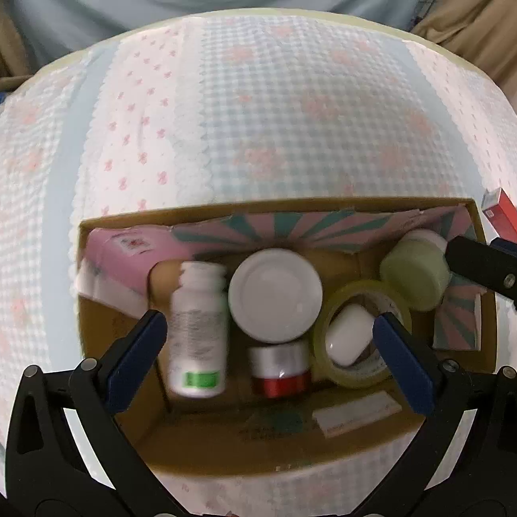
the white lid located at 274,288 est. width ... 6.8 cm
